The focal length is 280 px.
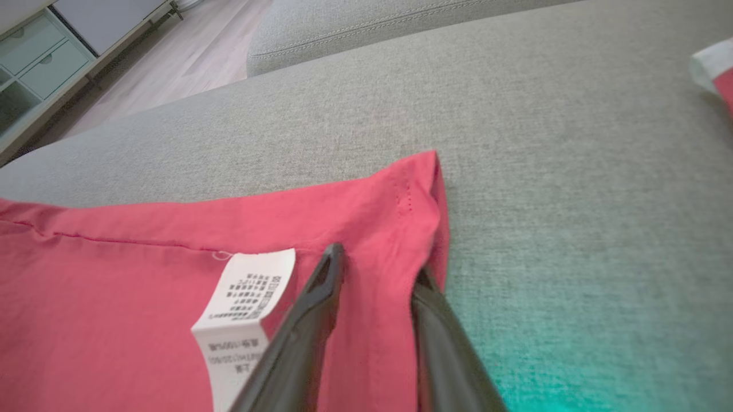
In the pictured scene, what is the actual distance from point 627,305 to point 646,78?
11.2 cm

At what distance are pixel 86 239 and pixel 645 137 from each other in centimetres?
28.4

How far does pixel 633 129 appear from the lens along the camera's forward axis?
10.6cm

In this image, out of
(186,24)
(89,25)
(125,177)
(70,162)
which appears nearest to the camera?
(125,177)

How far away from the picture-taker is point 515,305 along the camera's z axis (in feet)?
0.27

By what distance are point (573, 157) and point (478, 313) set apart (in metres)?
0.07

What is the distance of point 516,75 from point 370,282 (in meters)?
0.13

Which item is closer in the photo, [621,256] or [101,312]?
[621,256]

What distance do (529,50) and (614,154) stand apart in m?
0.09

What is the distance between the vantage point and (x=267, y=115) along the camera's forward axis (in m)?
0.19

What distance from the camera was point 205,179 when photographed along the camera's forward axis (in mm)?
159

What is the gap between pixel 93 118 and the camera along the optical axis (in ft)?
4.98

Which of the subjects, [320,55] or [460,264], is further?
[320,55]

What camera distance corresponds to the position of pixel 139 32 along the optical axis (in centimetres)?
205.8

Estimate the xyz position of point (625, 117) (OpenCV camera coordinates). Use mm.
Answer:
(104, -45, 110)

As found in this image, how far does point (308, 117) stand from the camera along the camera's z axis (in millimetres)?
168

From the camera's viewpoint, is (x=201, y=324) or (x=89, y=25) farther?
(x=89, y=25)

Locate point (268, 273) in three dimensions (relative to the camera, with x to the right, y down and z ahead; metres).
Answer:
(-0.037, 0.017, 0.106)

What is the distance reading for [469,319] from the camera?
0.08 m

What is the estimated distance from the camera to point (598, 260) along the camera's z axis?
0.08 m

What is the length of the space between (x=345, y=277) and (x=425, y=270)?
3.1 centimetres

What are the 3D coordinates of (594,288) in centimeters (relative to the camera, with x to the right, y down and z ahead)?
(6.6, 1.7, 8.0)

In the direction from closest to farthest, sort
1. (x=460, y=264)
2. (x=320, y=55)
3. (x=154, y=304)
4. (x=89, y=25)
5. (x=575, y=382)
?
(x=575, y=382), (x=460, y=264), (x=154, y=304), (x=320, y=55), (x=89, y=25)
